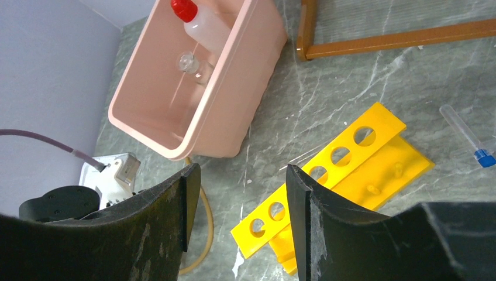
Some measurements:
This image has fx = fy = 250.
### how far sideways is the pink tub at (159, 110) from the tool tip
Report lengths in centimetres.
17.8 to the left

### Relative to the hand, does the yellow holed rack at (383, 164) fall on the left or right?
right

### Along the gripper's forward direction, how far do the fingertips have left to the yellow holed rack at (383, 164) (centimetres)? Leave out the unit.
9.9

